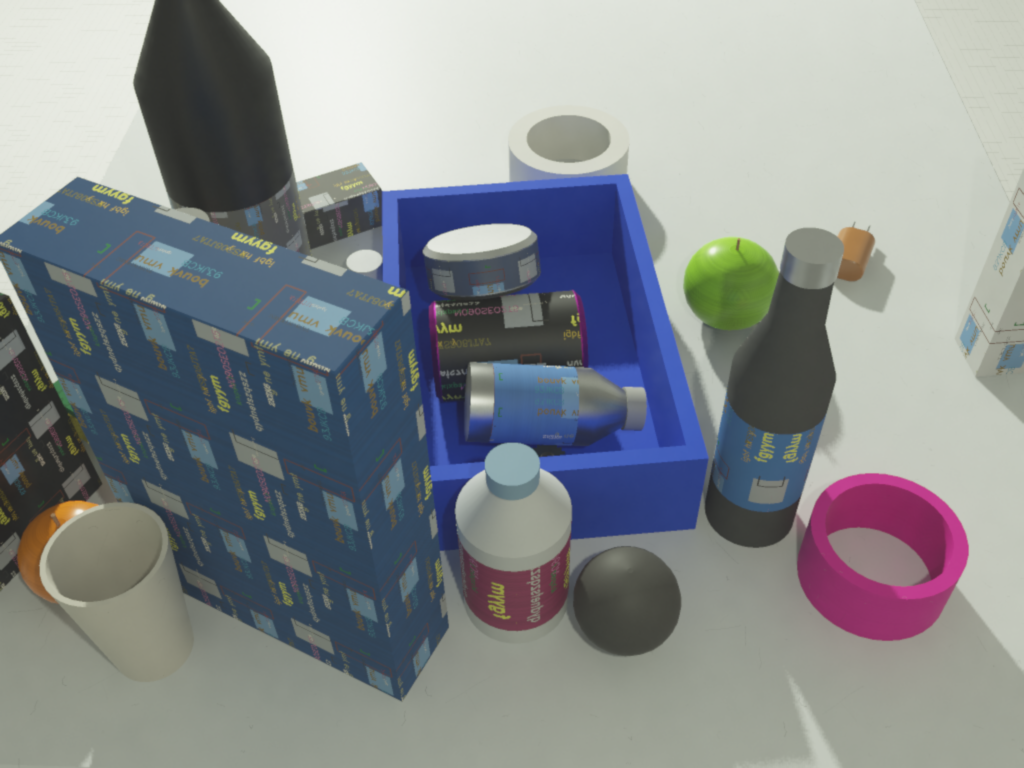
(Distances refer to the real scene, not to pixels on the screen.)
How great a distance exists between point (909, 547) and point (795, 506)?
8.6 centimetres

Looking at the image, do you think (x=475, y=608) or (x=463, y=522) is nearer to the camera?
(x=463, y=522)

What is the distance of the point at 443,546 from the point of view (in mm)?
688

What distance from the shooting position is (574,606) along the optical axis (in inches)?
24.48

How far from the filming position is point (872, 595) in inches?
24.04

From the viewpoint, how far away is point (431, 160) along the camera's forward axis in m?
0.998

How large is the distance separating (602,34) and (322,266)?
2.612 ft

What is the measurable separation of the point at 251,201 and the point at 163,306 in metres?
0.269

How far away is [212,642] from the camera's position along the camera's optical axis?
0.649 meters

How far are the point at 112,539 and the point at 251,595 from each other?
3.41 inches

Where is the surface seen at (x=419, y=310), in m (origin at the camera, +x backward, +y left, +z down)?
(-0.849, 0.075, -0.060)

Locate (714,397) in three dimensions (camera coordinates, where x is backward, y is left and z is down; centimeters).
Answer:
(-78.2, -15.2, 1.0)

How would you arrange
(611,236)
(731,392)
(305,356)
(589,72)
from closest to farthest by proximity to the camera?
1. (305,356)
2. (731,392)
3. (611,236)
4. (589,72)

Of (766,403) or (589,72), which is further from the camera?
(589,72)

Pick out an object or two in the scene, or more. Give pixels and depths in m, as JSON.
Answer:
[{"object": "cup", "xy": [112, 567], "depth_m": 0.622}]

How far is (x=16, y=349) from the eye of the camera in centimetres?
62.3

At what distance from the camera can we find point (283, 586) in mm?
586

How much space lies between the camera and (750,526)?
2.208ft
